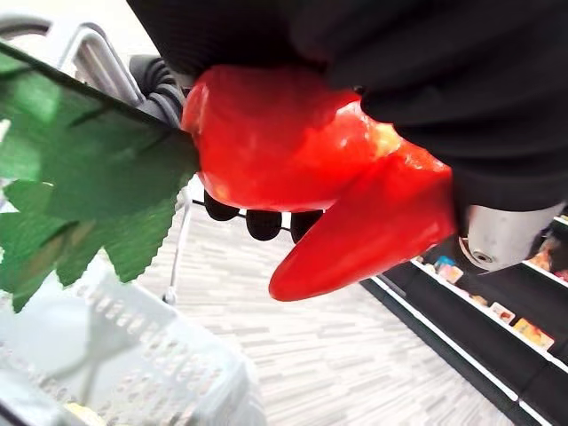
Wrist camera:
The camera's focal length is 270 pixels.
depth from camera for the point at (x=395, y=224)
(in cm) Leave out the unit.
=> 9.1
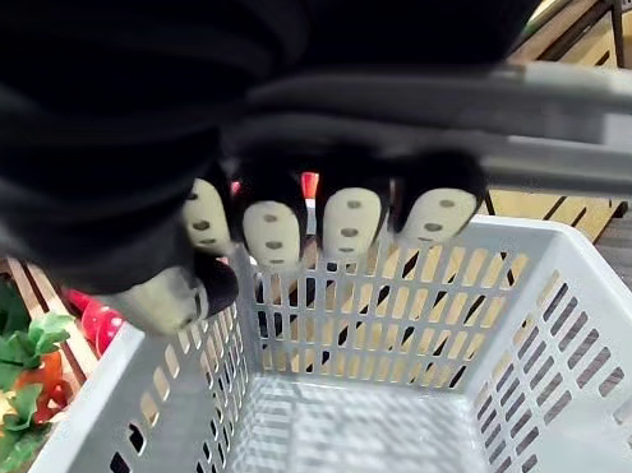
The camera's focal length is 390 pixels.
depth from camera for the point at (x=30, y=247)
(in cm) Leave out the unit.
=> 6.0
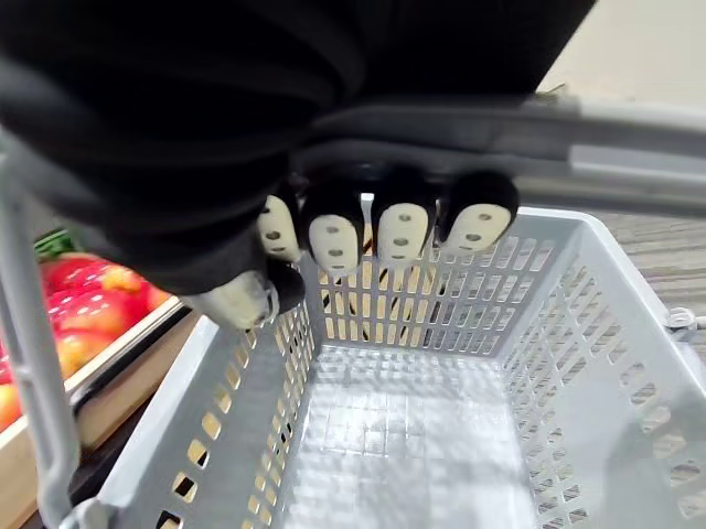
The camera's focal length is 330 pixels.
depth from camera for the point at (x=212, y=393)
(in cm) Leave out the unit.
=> 16.3
